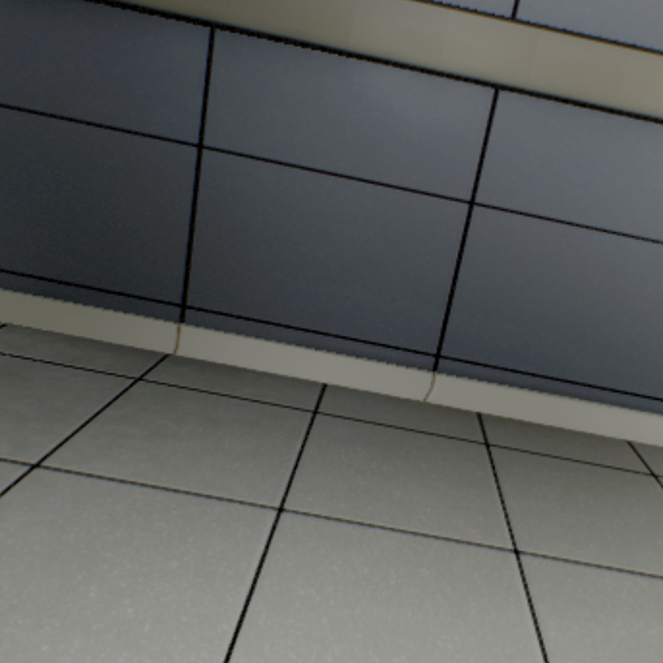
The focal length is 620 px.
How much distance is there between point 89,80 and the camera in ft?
6.08

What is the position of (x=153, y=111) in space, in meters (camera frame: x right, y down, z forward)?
(-0.50, -0.64, 1.86)

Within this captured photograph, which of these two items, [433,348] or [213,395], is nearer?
[213,395]

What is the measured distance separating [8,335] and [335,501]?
1.20m

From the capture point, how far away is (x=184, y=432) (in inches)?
61.4

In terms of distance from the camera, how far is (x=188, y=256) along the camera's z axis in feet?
6.44

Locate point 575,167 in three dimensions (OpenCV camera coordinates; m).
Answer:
(0.72, -0.48, 1.74)

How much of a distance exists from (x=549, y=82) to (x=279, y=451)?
48.0 inches

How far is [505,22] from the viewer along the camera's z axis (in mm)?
1611

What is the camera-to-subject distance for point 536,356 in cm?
191

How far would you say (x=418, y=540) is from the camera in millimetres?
1261

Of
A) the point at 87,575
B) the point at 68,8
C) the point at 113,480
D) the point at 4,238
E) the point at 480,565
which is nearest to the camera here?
the point at 87,575

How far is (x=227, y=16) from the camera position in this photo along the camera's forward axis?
5.59 ft

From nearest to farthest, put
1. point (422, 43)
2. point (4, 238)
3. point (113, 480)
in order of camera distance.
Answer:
point (113, 480)
point (422, 43)
point (4, 238)

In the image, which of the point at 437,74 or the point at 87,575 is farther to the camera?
the point at 437,74

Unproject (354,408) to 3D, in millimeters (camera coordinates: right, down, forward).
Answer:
(79, 230, 1843)

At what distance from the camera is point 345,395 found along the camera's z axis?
1.93 meters

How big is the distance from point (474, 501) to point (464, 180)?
3.03 feet

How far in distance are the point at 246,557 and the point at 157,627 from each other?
21 cm

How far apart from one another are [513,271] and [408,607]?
111 centimetres

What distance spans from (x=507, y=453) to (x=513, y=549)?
0.47 meters

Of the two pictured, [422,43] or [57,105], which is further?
[57,105]

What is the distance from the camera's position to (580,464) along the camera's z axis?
1.70 metres
